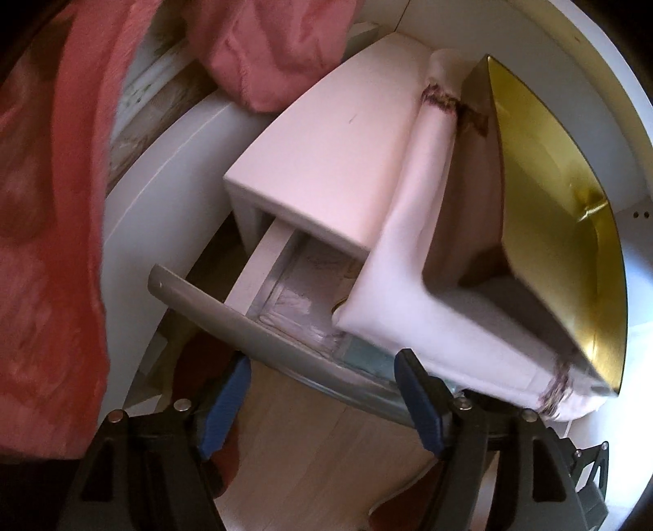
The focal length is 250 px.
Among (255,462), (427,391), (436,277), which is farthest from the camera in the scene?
(255,462)

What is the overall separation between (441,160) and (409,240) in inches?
3.10

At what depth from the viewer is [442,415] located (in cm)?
6.4

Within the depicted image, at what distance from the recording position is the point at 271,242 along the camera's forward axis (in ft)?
0.637

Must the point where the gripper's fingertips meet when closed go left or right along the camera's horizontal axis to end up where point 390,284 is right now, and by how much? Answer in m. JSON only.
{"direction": "right", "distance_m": 0.037}

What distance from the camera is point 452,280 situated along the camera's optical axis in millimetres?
110

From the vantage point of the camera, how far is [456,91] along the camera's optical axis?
0.610ft

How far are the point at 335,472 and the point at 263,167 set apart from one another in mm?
464

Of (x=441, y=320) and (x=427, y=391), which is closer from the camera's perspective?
(x=427, y=391)

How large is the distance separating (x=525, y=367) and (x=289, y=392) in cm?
32.8

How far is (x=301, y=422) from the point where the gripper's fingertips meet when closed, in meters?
0.302

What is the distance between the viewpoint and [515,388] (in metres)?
0.139

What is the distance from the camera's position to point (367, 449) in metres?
0.366

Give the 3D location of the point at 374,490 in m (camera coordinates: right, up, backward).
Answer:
(0.102, -0.408, -0.348)

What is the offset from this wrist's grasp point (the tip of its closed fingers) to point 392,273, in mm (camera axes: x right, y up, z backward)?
(38, 38, -2)

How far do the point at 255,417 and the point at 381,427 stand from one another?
0.218 metres

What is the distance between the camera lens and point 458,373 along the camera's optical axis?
13.5 cm

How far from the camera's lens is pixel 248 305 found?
0.182 metres

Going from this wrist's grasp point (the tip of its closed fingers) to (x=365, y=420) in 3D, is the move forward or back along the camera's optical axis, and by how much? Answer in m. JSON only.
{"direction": "forward", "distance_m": 0.245}

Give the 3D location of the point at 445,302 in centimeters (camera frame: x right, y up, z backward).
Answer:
(7.0, -1.3, -12.9)

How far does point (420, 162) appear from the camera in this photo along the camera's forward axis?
5.99 inches

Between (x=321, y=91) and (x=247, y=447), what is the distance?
1.584 feet

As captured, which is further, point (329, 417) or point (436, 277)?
point (329, 417)

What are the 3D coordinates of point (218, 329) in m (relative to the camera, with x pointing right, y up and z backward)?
(-0.046, -0.022, -0.102)

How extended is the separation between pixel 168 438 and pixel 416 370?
0.091 meters

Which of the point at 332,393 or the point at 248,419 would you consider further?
the point at 248,419

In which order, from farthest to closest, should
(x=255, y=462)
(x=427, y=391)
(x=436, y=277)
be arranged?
(x=255, y=462)
(x=436, y=277)
(x=427, y=391)
